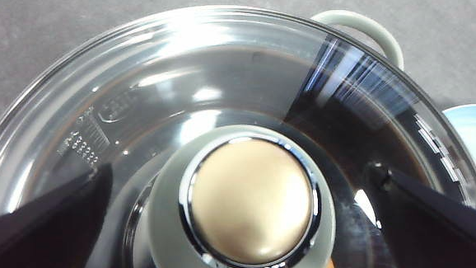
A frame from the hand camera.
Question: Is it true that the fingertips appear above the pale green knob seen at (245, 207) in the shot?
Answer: Yes.

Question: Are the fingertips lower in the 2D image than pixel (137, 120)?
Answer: Yes.

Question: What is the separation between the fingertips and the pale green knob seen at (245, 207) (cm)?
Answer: 1.5 cm.

